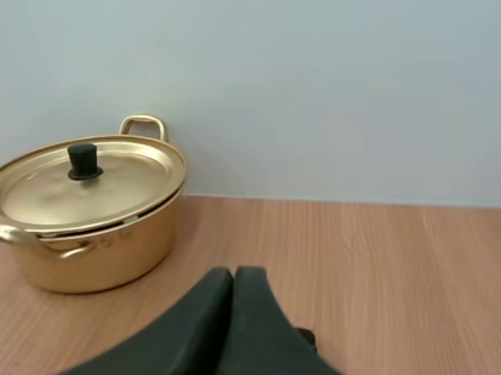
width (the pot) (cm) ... 13.7
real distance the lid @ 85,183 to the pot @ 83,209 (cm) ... 3.7
